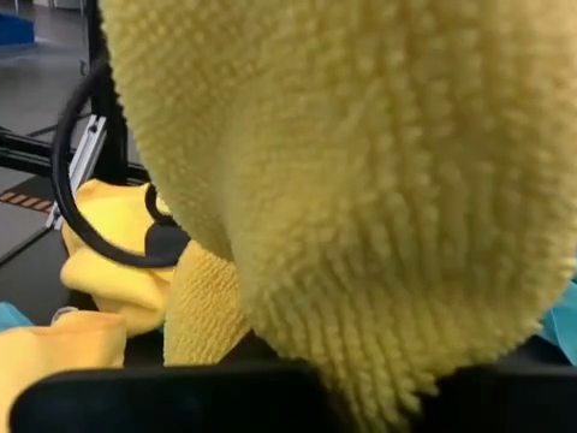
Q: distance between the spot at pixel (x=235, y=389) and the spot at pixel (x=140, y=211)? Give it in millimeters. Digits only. 408
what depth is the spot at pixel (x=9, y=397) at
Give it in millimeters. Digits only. 210
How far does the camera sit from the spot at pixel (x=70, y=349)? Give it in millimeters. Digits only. 265
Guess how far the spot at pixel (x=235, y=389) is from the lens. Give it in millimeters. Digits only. 34
